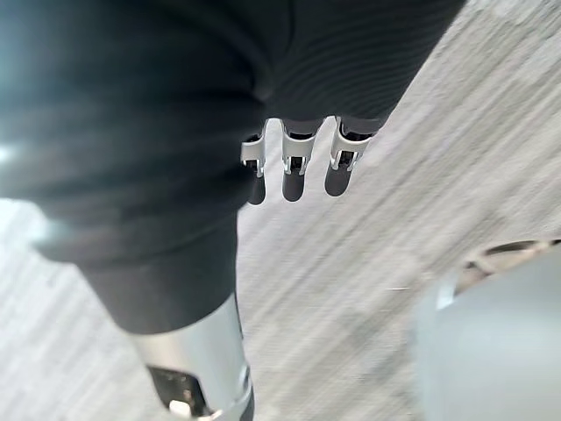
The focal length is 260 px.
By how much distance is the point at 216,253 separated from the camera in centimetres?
6.2

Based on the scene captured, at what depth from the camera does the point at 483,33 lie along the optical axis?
0.498 meters

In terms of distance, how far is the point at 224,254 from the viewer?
0.065 m

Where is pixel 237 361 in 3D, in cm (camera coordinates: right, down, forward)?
(-1.1, 4.1, 7.6)

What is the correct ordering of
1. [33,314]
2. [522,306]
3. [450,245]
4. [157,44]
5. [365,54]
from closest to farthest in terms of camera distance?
1. [157,44]
2. [365,54]
3. [522,306]
4. [450,245]
5. [33,314]

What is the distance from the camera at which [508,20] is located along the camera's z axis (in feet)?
1.582

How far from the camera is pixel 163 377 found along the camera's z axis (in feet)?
0.207

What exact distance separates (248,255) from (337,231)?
22.4cm

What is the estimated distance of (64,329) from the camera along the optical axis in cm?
87.5

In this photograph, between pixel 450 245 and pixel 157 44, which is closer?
pixel 157 44

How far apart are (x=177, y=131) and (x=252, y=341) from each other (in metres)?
0.644

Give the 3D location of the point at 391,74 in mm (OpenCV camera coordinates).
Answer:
(34, -42, 76)

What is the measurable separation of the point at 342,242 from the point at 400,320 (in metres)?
0.179

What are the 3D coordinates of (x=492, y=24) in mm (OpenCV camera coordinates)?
(418, -378, 493)

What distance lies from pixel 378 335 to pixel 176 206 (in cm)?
54.8

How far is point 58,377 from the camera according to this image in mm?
860

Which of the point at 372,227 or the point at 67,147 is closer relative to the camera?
the point at 67,147

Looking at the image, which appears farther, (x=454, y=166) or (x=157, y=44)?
(x=454, y=166)

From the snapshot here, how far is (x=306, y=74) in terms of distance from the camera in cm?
6.9

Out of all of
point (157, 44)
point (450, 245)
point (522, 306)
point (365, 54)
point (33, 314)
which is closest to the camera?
point (157, 44)

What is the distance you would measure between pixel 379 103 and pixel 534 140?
55.1cm

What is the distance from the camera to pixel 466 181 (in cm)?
47.8

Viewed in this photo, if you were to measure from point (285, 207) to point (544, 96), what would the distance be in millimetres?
511
